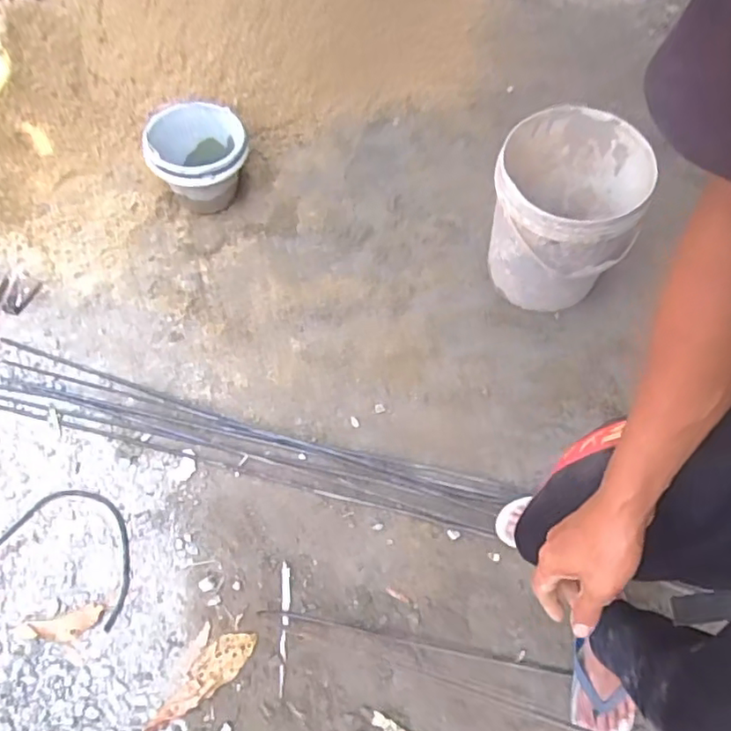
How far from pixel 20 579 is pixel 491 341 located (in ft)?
3.86

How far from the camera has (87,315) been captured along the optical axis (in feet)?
5.17

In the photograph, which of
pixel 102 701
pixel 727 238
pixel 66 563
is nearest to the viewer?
pixel 727 238

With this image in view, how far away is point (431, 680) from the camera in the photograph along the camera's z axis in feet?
3.65

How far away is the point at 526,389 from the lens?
1.41 metres

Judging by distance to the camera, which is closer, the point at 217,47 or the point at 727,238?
the point at 727,238

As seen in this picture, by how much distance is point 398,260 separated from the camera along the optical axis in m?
1.69

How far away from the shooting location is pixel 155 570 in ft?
4.06

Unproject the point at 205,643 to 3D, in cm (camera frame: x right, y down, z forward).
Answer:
(-31.4, 54.8, 115.6)

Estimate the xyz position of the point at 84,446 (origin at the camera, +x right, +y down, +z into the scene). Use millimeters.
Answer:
(-649, 189, 1379)

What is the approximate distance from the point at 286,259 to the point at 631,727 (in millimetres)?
1325

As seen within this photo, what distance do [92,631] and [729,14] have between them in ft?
4.38

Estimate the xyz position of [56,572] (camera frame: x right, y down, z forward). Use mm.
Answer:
(-642, 433, 1233)

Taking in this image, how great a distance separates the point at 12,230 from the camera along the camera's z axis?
5.652 ft

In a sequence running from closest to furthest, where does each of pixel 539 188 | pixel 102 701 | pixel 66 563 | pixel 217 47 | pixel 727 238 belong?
pixel 727 238 < pixel 102 701 < pixel 66 563 < pixel 539 188 < pixel 217 47

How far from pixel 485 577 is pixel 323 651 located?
35.3 cm

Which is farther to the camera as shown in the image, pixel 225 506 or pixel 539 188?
pixel 539 188

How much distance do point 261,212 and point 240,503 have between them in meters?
0.92

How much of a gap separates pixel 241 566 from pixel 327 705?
0.32 metres

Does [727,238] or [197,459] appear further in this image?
[197,459]

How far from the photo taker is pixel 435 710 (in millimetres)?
1090

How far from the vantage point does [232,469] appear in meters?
1.34

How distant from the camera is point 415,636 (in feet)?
3.76
